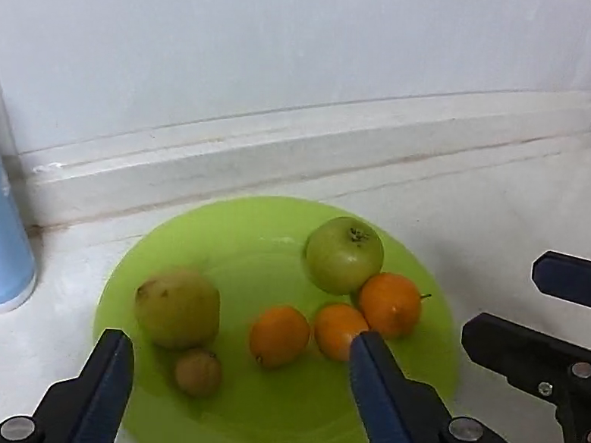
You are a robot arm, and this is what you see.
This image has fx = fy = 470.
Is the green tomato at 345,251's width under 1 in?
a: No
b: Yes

a

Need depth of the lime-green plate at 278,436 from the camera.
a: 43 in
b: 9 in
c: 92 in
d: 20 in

b

